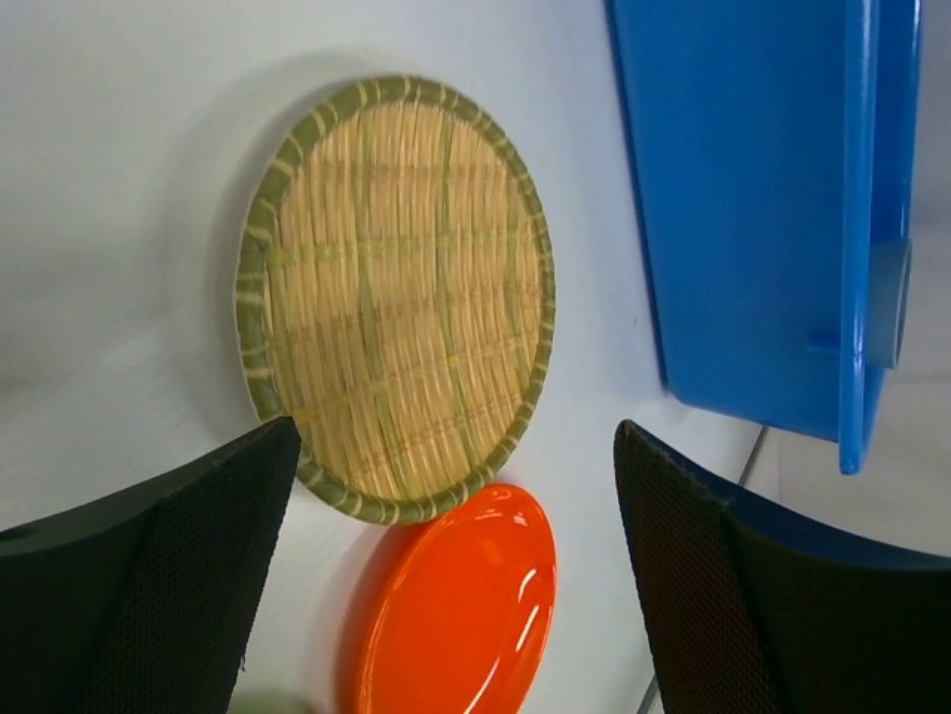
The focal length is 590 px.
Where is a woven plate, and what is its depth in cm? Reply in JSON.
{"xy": [394, 290], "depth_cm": 23.8}
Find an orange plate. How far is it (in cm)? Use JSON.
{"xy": [453, 646], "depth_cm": 29.0}
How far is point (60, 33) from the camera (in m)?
0.149
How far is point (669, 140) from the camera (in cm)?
38.0
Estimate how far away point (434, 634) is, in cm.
27.8
